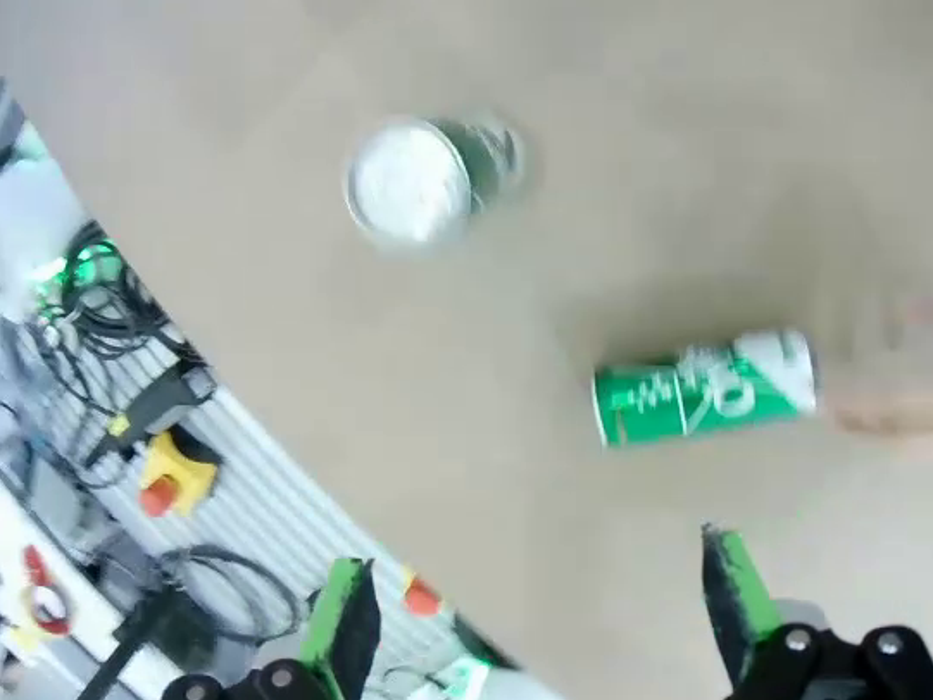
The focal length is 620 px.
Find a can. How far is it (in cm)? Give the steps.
Position in the image: (752, 380)
Opposite edges: (596, 409), (813, 368)
Size in the image = sqrt((813 - 596)^2 + (409 - 368)^2) = 221 px
True size: about 12.9 cm
Depth = focal length * true size / size in the image = 620 * 12.9 / 221 = 36.2 cm
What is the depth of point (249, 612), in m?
0.788
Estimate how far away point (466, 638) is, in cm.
68.6
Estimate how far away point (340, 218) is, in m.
0.377
